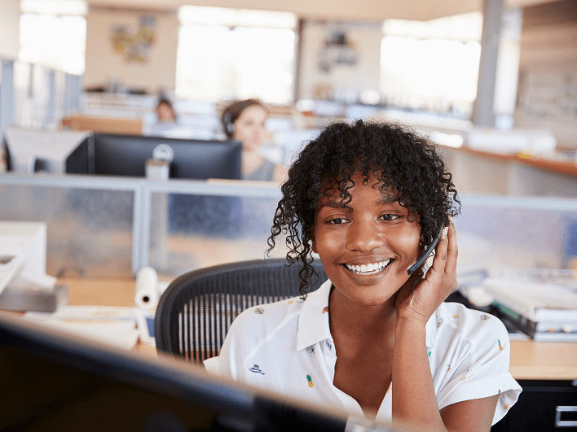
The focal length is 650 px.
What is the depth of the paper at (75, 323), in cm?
160.5
